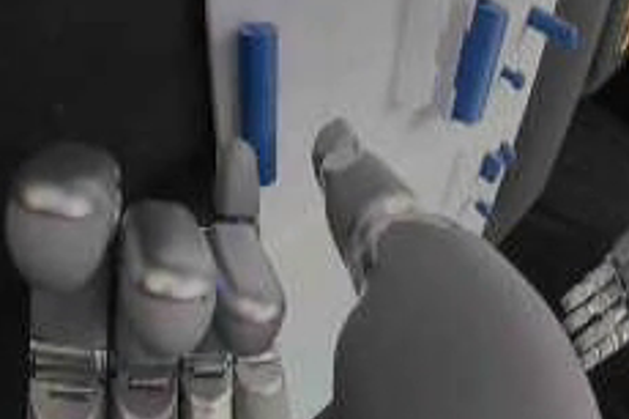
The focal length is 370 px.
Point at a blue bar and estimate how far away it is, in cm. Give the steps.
Position in the image: (479, 61)
Endpoints: (464, 122), (491, 2)
Apparent size = sqrt((491 - 464)^2 + (122 - 2)^2) = 123 px
Physical size: about 5.9 cm
Distance from the camera = focal length * physical size / apparent size = 370 * 5.9 / 123 = 17.7 cm
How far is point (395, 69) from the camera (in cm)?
18.8
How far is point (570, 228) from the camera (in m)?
1.464
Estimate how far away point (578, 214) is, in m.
1.515
